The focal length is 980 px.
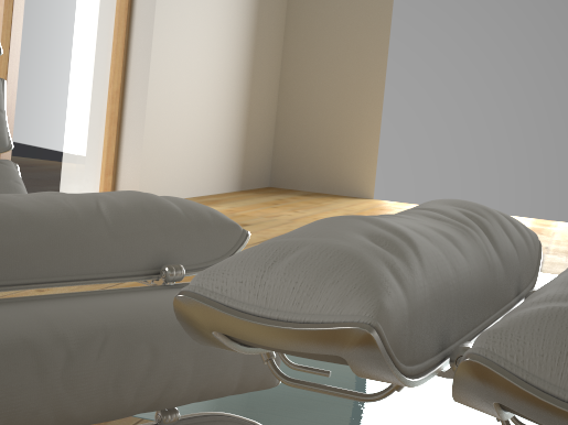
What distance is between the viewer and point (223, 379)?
1.06 meters

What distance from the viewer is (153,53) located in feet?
15.5

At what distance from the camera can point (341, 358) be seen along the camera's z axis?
0.55 metres

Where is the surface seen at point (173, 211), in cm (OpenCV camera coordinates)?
(-13, 0, 113)

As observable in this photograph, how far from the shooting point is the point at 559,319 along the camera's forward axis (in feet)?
1.66

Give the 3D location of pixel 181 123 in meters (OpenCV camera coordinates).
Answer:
(-0.54, -0.47, 5.17)

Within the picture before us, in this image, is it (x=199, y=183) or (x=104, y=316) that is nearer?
(x=104, y=316)

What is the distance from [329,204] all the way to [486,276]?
5091 mm

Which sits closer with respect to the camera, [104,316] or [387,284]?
[387,284]

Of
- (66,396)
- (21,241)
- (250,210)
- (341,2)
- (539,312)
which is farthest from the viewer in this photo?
(341,2)

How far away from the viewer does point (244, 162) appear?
6.22 meters

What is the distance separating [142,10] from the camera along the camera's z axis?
4.70 meters

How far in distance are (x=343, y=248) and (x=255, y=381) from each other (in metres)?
0.57

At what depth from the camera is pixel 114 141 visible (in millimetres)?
4752

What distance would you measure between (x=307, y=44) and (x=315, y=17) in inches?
7.7

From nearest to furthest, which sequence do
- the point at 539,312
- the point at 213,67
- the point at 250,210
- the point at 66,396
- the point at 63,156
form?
the point at 539,312 < the point at 66,396 < the point at 63,156 < the point at 250,210 < the point at 213,67

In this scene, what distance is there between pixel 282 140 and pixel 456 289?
20.0 feet

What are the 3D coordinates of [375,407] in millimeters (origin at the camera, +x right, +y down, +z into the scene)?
(163, 346, 1760)

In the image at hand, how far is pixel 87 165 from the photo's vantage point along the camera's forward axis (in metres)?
4.56

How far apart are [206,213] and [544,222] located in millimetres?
5133

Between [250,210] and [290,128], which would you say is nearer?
[250,210]

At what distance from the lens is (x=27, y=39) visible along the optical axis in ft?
12.9

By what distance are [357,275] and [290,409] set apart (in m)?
1.20
